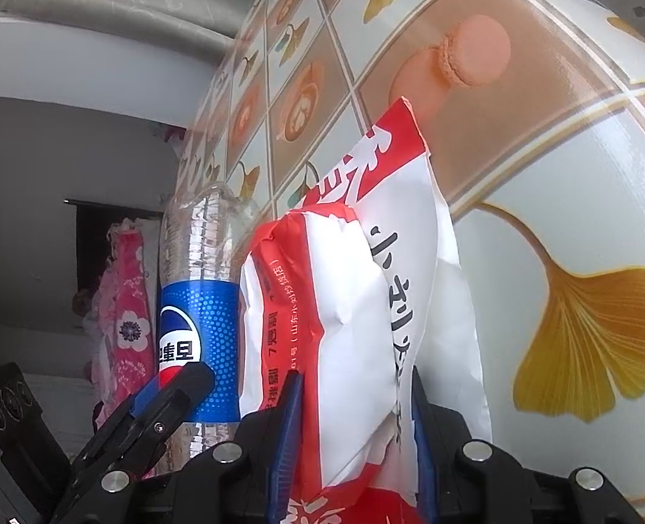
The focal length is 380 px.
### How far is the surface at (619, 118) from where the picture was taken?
Roughly 7.1 cm

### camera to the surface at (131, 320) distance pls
Roughly 206.5 cm

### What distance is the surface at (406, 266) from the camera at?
Roughly 11.2 cm

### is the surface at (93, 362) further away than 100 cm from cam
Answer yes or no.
Yes

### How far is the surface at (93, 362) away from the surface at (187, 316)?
Roughly 279.7 cm

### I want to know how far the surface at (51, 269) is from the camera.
Roughly 271.8 cm

